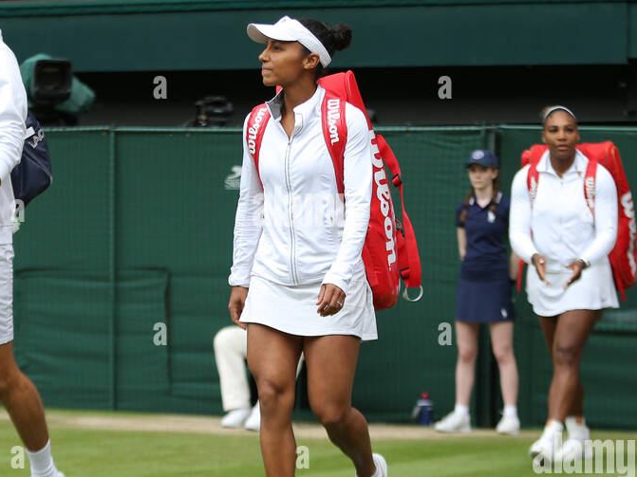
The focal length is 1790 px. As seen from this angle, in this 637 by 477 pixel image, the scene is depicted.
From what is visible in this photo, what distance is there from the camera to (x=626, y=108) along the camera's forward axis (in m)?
17.8

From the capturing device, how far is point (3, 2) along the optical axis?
19.6m

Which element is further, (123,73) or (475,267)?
(123,73)

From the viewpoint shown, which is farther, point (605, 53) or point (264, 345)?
point (605, 53)

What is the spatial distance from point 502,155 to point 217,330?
2963 mm

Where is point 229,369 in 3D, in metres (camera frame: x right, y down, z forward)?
(-0.76, 1.11, 15.11)

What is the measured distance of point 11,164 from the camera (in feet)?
24.9

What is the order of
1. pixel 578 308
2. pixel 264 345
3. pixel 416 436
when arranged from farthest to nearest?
pixel 416 436 > pixel 578 308 > pixel 264 345

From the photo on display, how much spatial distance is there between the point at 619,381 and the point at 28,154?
778cm

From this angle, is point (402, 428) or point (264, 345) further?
point (402, 428)

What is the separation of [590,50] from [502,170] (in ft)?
8.29

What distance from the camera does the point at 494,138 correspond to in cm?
1510

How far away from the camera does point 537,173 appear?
40.0 ft

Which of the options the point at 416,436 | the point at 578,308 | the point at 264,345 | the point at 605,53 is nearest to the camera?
the point at 264,345

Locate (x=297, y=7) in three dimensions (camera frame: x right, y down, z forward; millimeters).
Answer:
(-212, -2345, 18102)

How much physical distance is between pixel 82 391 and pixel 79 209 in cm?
168

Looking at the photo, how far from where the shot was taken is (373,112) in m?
18.4

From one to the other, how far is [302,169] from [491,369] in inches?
310

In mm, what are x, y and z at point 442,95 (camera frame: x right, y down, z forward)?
(1289, -1486, 18543)

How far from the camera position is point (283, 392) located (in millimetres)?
7376

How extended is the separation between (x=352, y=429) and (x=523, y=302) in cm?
754

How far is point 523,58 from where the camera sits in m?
17.5

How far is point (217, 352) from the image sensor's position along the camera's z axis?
15.2m
